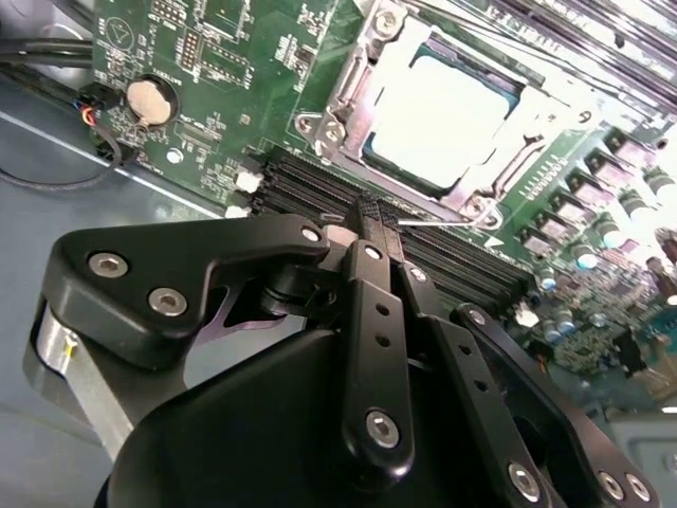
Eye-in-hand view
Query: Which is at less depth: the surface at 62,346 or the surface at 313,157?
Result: the surface at 62,346
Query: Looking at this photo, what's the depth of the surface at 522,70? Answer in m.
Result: 0.149 m
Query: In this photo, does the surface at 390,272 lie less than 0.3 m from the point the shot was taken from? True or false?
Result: true
